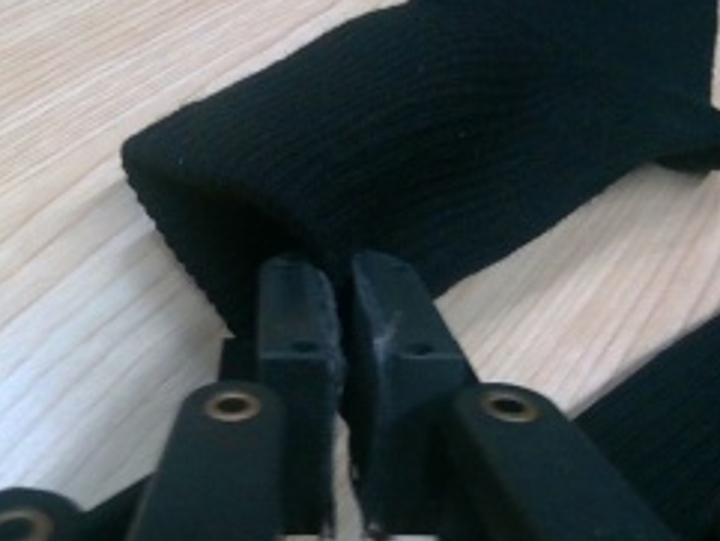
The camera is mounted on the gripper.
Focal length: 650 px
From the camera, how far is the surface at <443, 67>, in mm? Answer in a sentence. The surface at <443, 67> has a depth from the camera of 133 millimetres.
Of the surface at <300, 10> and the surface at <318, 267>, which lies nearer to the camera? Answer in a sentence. Comparing the surface at <300, 10> with the surface at <318, 267>, the nearer to the camera is the surface at <318, 267>.
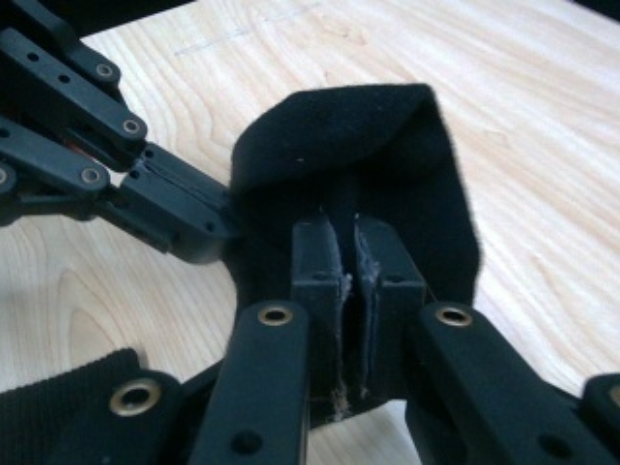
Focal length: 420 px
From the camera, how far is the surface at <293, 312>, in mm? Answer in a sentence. The surface at <293, 312> has a depth from the camera of 70 millimetres.
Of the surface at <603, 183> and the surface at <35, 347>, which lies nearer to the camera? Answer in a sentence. Comparing the surface at <603, 183> with the surface at <35, 347>, the nearer to the camera is the surface at <35, 347>.
